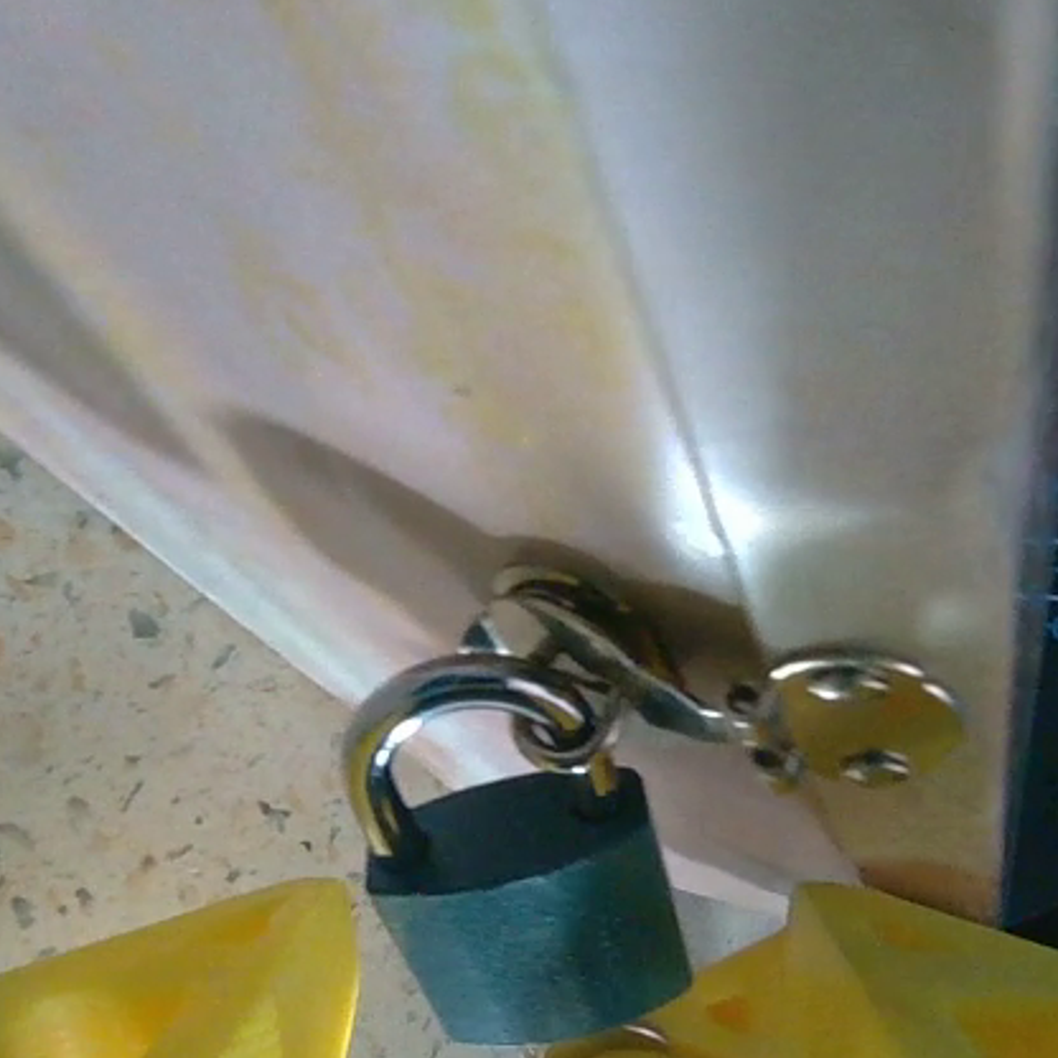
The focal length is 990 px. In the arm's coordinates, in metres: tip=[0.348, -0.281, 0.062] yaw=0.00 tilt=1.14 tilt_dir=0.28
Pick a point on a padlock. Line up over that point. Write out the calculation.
Padlock: at (522, 899)
Where the gripper would land: (181, 821)
Gap right in the picture ~ -0.009 m (as if seen from straight overhead; perspective puts the point's pixel right of the landing spot)
Gap up in the picture ~ 0.008 m (as if seen from straight overhead; perspective puts the point's pixel below the landing spot)
Picture right, in the arm's axes = (cos(yaw), sin(yaw)) = (cos(0.00), sin(0.00)) = (1.000, 0.000)
Picture up, in the arm's axes = (-sin(yaw), cos(yaw)) = (0.000, 1.000)
Move = gap right * picture right + gap up * picture up = -0.009 * (1.000, 0.000) + 0.008 * (0.000, 1.000) = (-0.009, 0.008) m
Goal = tip + move = (0.348, -0.281) + (-0.009, 0.008) = (0.339, -0.273) m
Length of the move = sqrt((-0.009)**2 + 0.008**2) = 0.012 m
Lined up already (within 0.02 m)? 0.012 < 0.02, so yes
